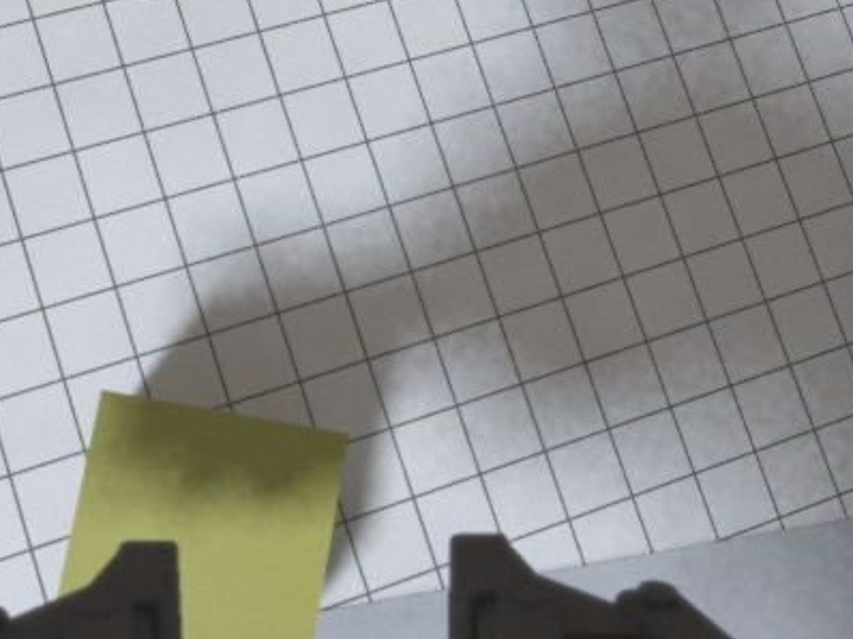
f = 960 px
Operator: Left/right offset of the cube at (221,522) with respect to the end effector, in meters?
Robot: 0.017 to the left
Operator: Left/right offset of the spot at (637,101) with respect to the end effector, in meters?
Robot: 0.086 to the right
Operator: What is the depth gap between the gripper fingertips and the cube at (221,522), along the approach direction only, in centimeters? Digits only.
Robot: 4.6
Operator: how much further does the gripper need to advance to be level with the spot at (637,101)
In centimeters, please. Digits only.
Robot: 13.7
